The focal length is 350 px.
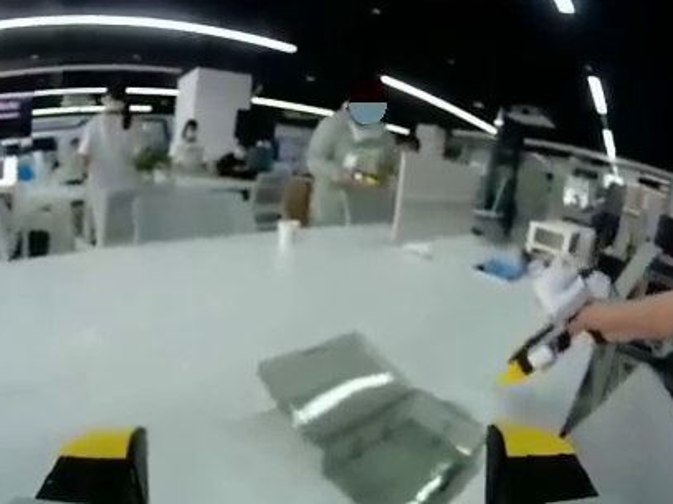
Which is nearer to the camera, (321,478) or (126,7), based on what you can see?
(321,478)

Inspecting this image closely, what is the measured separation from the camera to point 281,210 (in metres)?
3.259

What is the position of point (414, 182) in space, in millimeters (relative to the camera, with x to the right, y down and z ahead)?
(308, -276, 1355)

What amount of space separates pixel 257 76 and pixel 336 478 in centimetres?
600.4

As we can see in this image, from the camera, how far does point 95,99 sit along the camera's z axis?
13.591ft

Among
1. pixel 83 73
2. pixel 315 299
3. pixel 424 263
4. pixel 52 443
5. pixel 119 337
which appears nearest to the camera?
pixel 52 443

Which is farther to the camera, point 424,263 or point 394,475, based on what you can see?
point 424,263

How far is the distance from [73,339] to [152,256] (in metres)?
0.514

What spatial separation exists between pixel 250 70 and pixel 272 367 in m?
5.786

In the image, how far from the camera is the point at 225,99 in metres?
5.104

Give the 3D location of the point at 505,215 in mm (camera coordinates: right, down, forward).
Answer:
(1074, -246, 2057)

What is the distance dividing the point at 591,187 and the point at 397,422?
18.125 feet

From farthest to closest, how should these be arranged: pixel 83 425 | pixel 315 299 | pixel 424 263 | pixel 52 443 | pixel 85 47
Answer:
pixel 85 47
pixel 424 263
pixel 315 299
pixel 83 425
pixel 52 443

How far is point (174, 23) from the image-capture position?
9.133 ft

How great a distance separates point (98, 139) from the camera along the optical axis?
72.12 inches

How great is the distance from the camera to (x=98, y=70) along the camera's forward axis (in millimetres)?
3951

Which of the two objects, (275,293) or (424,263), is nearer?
(275,293)

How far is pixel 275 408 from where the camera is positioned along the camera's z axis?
0.414 metres

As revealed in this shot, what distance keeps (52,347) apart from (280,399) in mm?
422

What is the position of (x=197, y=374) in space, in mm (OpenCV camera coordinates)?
(-201, 176, 460)

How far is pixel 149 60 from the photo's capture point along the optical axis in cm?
415.3

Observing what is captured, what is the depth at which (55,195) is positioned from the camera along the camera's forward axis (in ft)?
6.369
